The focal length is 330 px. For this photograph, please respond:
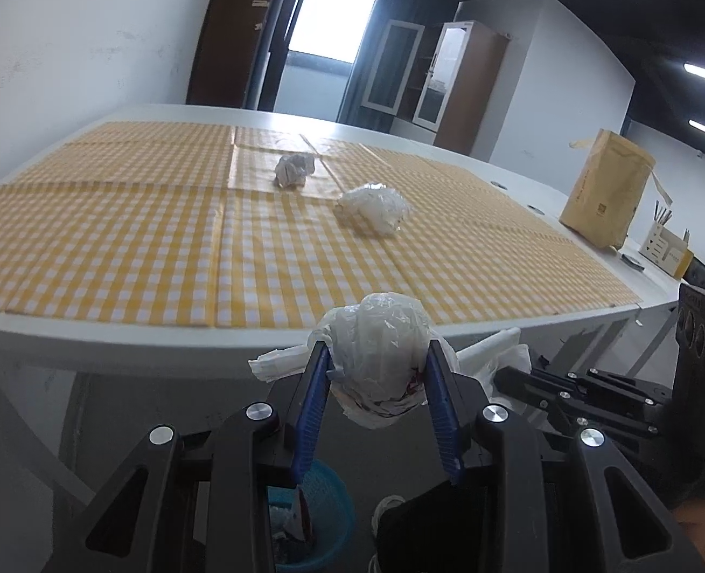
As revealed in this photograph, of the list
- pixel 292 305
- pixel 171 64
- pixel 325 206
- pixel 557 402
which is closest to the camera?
pixel 557 402

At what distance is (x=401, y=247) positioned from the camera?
409mm

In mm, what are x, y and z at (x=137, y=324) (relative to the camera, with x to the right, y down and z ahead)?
(-154, 29, 200)

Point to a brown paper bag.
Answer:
(606, 187)

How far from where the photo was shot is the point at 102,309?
197mm

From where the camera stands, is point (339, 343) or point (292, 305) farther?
point (292, 305)

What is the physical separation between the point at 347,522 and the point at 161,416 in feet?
2.133

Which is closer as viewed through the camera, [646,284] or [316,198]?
[316,198]

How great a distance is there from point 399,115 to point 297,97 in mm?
1286

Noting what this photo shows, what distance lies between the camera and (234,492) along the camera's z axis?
0.055 metres

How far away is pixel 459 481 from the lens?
66 mm

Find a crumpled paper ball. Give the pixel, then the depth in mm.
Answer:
(294, 170), 473 mm

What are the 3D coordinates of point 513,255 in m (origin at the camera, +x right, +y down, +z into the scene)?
(0.265, -0.050, 0.499)

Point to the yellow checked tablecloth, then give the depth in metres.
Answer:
[156, 239], 0.288 metres

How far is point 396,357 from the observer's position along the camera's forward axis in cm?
11.4

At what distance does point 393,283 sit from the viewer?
13.07 inches

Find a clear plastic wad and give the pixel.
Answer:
(378, 206)

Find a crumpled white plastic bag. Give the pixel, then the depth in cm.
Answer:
(380, 346), 11.4 cm

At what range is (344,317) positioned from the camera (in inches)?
4.85

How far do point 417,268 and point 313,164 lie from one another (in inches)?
10.02

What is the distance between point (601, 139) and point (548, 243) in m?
0.434

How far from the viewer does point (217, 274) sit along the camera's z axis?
0.893 ft
